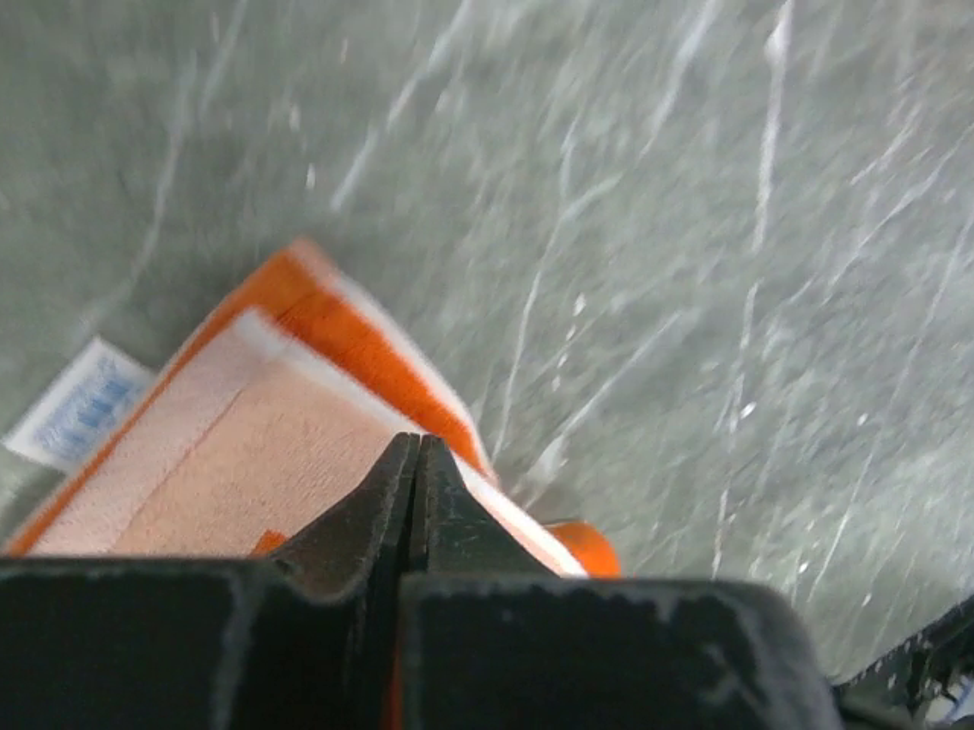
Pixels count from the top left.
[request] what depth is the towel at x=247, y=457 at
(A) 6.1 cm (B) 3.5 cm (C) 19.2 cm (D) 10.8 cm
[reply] (C)
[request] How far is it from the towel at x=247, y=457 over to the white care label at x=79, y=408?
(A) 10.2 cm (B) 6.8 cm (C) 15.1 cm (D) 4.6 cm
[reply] (D)
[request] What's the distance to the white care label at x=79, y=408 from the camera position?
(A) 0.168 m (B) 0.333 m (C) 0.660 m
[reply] (A)
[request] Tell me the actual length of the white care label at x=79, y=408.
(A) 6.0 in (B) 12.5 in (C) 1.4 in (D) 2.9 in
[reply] (C)
